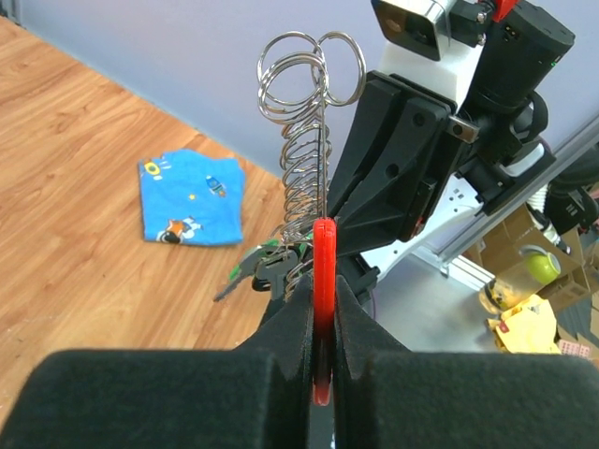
Is the blue cloth at (192, 182) closest to the right or left edge of the photo?
left

Would cropping away the right half of the photo leave the blue cloth at (192, 182) in it?
yes

